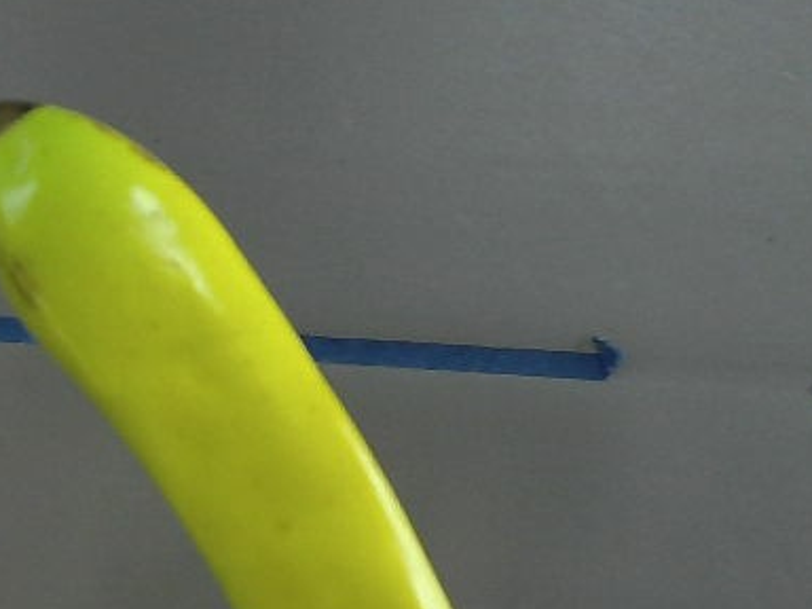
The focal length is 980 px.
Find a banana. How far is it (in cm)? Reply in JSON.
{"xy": [127, 280], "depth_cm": 10.9}
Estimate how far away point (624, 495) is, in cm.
35.0
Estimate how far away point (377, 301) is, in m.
0.367
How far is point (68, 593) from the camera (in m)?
0.354
